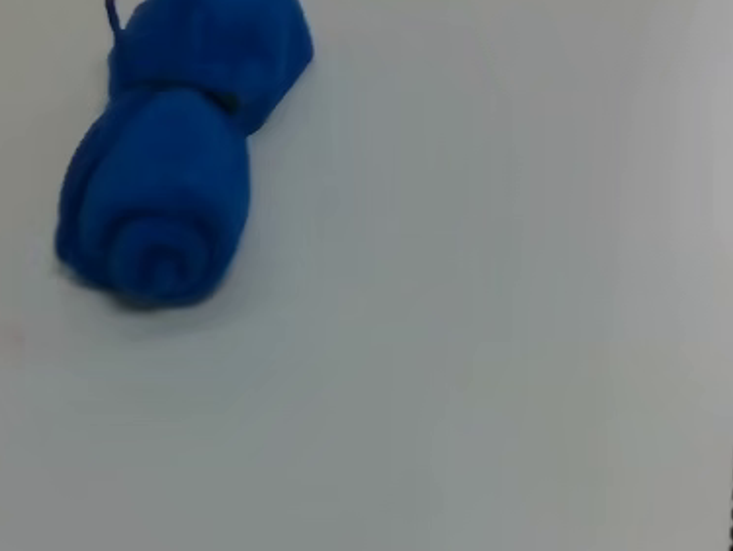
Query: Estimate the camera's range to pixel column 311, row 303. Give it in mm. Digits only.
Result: 474
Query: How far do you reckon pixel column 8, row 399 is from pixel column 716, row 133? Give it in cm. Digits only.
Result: 31.5
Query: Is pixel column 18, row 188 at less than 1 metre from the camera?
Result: yes
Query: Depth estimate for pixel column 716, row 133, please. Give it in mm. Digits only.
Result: 522
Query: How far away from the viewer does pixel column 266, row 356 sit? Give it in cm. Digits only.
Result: 45.6
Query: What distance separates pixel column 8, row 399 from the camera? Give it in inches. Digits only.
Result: 17.8
